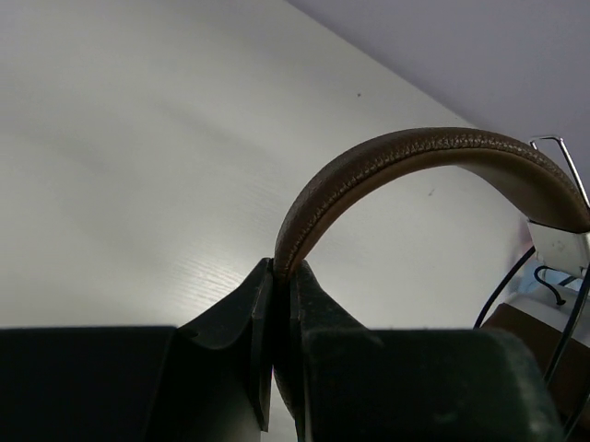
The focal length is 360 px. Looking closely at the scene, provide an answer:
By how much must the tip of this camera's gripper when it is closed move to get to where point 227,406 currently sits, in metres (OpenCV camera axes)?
(-0.006, 0.013, -0.091)

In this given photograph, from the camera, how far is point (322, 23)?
531 millimetres

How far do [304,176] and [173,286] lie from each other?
192mm

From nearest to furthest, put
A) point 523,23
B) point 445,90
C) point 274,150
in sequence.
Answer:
point 274,150 < point 523,23 < point 445,90

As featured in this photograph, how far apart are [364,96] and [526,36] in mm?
230

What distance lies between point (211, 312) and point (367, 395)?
0.066 meters

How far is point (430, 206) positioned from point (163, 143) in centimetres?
35.5

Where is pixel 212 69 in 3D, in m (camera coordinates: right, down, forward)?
(-0.097, -0.179, 0.410)

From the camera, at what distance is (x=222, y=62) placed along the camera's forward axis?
420 millimetres

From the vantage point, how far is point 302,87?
1.532 ft

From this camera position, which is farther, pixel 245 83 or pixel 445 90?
pixel 445 90

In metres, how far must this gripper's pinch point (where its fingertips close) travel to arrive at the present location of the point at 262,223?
0.226

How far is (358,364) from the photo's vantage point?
3.2 centimetres

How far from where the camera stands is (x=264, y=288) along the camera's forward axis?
0.107 metres

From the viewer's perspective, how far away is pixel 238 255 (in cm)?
34.8

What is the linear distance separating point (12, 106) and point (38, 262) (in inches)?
5.48

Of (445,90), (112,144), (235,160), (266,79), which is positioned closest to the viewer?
(112,144)

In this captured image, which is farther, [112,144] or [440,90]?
[440,90]

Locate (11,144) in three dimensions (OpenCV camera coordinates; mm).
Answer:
(-234, -67, 292)

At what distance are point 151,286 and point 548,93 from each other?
62.3cm

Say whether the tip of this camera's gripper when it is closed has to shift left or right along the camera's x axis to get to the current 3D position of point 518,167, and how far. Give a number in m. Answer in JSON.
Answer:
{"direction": "right", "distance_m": 0.090}

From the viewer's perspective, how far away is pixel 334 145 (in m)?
0.457

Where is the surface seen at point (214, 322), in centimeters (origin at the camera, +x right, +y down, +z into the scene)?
(-1.9, 2.2, 8.1)

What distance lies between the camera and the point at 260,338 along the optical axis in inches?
3.22

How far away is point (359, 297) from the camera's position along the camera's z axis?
396mm

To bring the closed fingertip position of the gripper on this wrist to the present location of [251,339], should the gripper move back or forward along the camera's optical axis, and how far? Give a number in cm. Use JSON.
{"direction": "back", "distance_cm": 7.7}

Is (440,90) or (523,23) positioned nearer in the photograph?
(523,23)
